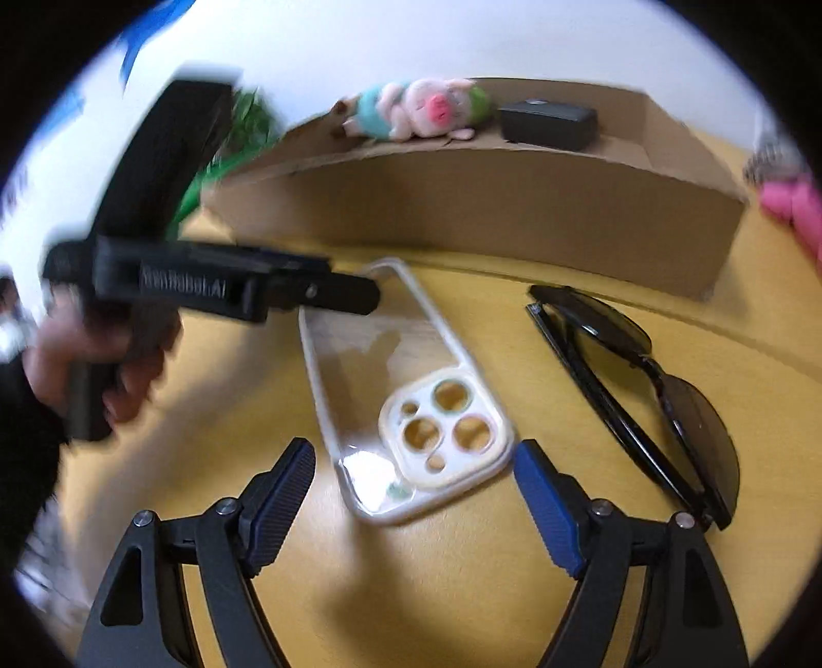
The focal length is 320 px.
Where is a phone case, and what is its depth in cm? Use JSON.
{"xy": [415, 427], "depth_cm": 13.2}
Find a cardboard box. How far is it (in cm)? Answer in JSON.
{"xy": [646, 207], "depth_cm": 10.3}
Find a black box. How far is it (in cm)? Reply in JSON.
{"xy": [529, 121], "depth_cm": 26.3}
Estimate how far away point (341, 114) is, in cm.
34.5
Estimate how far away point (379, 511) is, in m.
0.117
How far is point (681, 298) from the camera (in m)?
0.135
